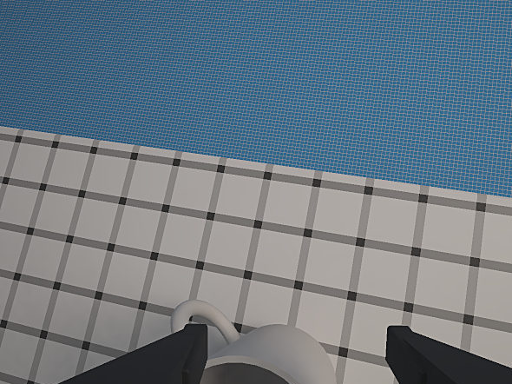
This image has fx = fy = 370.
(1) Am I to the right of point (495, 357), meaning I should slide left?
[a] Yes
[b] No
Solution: b
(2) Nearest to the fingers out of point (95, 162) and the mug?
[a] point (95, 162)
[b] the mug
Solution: b
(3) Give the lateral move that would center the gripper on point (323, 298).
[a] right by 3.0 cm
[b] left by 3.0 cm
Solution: a
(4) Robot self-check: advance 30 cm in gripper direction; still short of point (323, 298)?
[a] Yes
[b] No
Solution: b
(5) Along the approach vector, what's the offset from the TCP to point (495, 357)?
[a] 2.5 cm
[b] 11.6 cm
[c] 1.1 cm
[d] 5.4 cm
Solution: b
